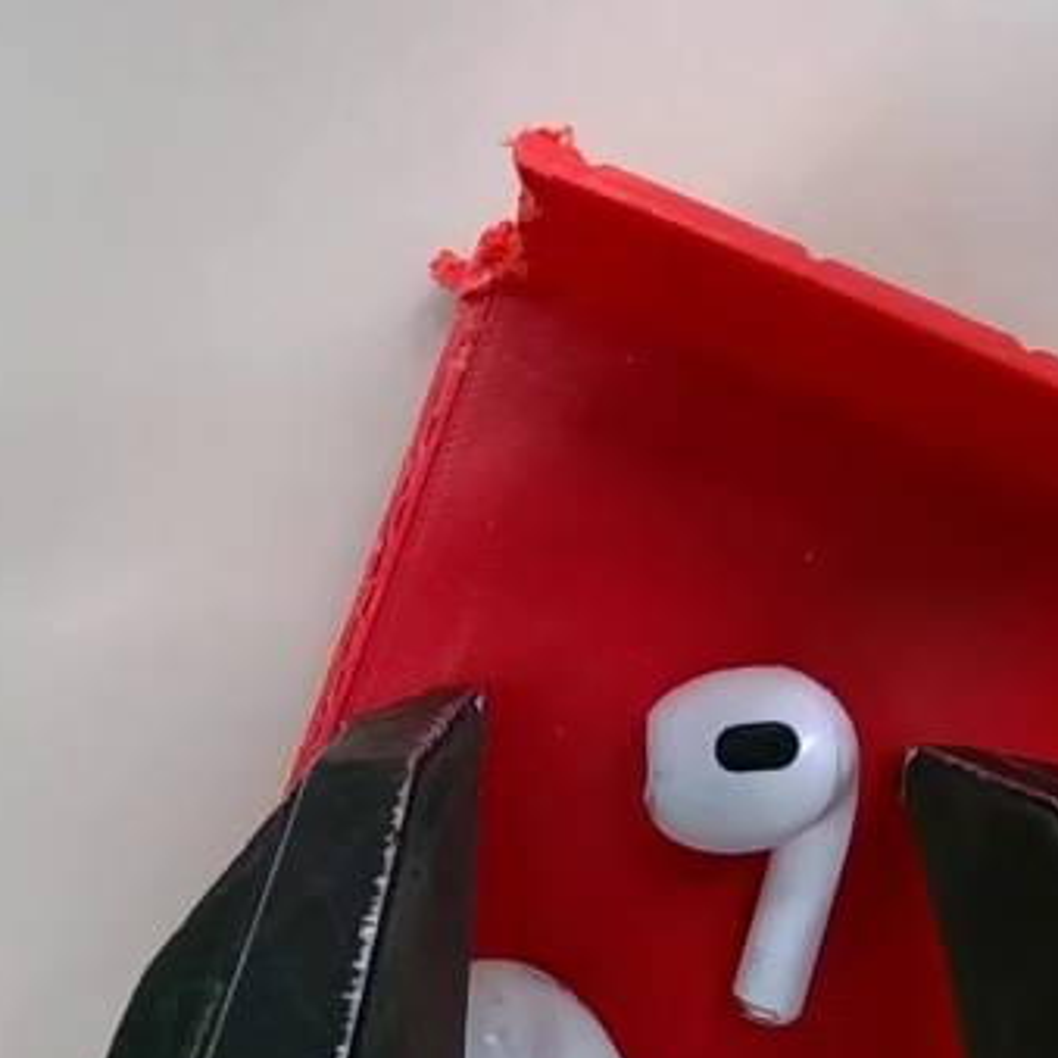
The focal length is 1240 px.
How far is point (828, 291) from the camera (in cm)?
8.0
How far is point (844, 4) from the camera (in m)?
0.108
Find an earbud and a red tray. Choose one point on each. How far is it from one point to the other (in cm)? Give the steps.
Earbud: pixel (747, 744), depth ≈ 10.1 cm
Red tray: pixel (706, 447), depth ≈ 10.5 cm
Gap across the image ≈ 2.5 cm
Depth gap = 10.5 − 10.1 = 0.4 cm
Distance = √(gap across the image² + depth gap²) = √(2.5² + 0.4²) = 2.5 cm
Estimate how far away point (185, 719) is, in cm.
11.0
